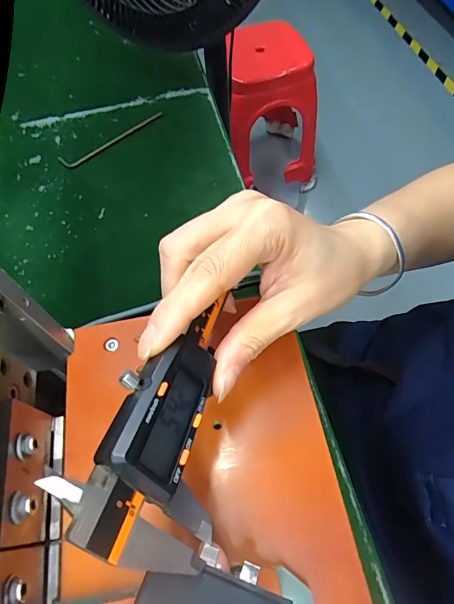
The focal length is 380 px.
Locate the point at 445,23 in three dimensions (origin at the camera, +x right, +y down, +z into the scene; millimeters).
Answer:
(1065, -1361, 1860)

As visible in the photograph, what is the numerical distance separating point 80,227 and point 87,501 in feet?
1.202

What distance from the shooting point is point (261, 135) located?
1.582 m

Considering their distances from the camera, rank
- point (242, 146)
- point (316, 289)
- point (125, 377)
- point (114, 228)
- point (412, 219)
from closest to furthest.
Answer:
point (125, 377) → point (316, 289) → point (412, 219) → point (114, 228) → point (242, 146)

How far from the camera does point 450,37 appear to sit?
1851mm

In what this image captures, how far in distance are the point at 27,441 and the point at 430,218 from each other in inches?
11.38

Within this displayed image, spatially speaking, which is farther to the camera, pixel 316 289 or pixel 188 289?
pixel 316 289

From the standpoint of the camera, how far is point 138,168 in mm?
463

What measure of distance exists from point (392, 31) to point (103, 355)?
7.743ft

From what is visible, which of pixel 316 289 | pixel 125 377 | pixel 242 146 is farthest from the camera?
pixel 242 146

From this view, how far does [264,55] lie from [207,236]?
1196mm

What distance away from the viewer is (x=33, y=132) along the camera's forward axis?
0.512 metres

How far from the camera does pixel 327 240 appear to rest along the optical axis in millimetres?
186

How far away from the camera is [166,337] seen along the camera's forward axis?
5.95 inches

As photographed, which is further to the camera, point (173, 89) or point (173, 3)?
point (173, 89)

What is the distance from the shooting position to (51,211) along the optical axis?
0.442 meters

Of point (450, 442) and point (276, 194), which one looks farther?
point (276, 194)

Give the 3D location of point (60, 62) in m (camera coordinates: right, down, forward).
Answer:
(-0.253, -0.364, 0.579)

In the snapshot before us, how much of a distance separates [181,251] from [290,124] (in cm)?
150.3

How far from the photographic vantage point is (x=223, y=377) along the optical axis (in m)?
0.166

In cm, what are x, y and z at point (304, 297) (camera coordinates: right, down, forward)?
(3.7, -0.2, 18.3)

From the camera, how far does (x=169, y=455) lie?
136mm

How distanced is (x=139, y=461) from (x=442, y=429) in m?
0.173
